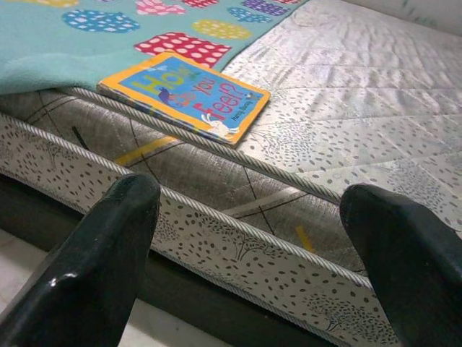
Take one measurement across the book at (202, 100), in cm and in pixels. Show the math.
Actual span ≈ 18.5 cm
Edge pixels: (127, 69), (252, 121)
Span in pixels = √((252 − 127)² + (121 − 69)²) = 135 px
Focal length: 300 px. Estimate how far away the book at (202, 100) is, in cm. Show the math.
Depth = focal length × actual span ÷ span in pixels = 300 × 18.5 ÷ 135 = 41.1 cm
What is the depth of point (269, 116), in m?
0.417
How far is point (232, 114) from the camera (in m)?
0.385
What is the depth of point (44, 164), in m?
0.425
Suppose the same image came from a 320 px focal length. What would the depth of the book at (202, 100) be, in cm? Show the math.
Depth = focal length × actual span ÷ span in pixels = 320 × 18.5 ÷ 135 = 43.9 cm
